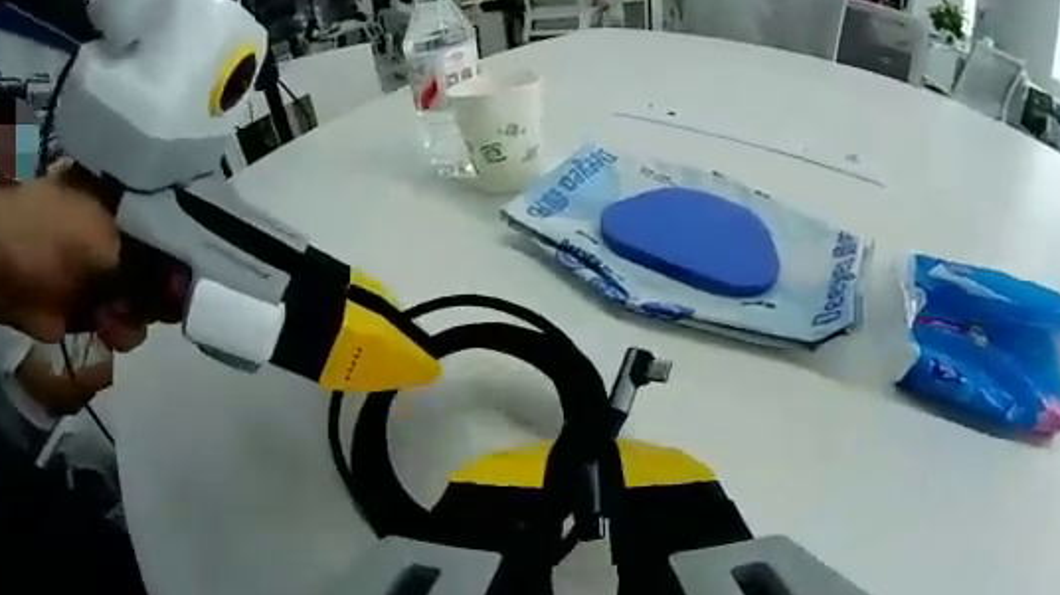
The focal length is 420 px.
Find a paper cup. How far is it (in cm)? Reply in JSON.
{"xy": [497, 109], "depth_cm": 28.7}
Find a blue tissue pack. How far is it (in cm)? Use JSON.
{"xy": [797, 293], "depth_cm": 20.7}
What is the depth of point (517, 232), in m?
0.289
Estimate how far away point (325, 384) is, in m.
0.121
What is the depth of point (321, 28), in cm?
421.9
